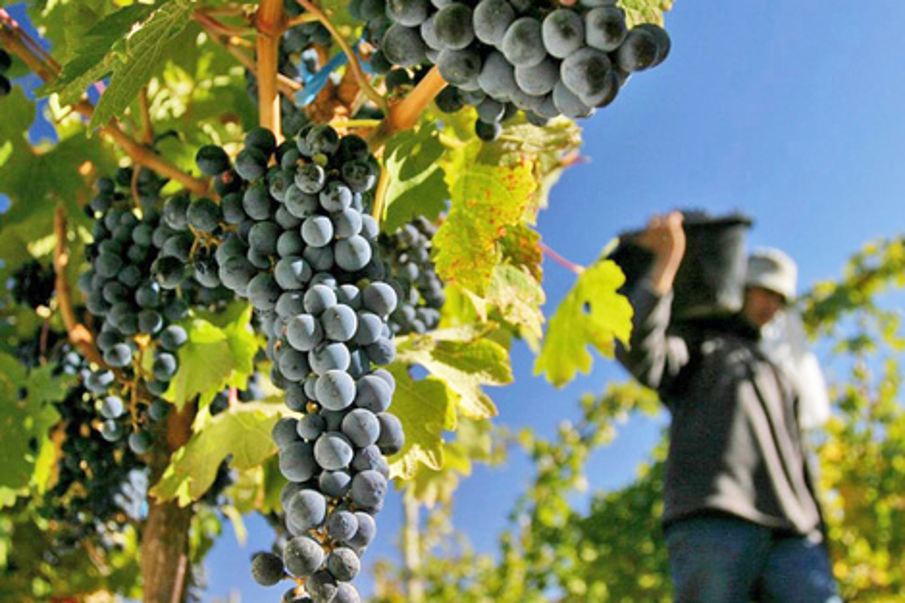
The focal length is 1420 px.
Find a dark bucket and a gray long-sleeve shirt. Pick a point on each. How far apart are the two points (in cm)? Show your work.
Dark bucket: pixel (698, 264), depth: about 435.2 cm
Gray long-sleeve shirt: pixel (723, 420), depth: about 347.4 cm
Offset in the image plane: about 41.5 cm
Depth offset = 435.2 - 347.4 = 87.8 cm
Distance = sqrt(offset in the image plane^2 + depth offset^2) = sqrt(41.5^2 + 87.8^2) = 97.1 cm
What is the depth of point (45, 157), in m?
2.440
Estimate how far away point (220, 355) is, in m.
2.211
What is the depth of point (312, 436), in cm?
174.7
